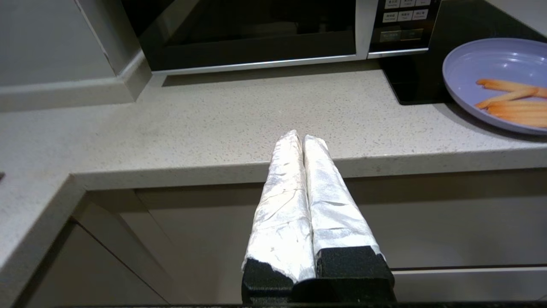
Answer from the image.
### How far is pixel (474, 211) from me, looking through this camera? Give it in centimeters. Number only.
43.4

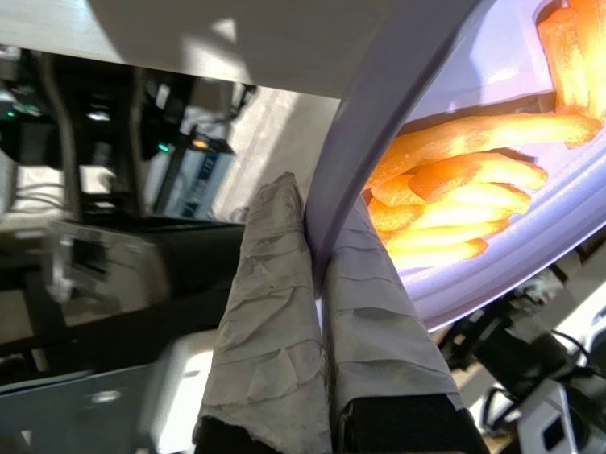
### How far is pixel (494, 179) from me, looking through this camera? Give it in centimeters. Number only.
16.7

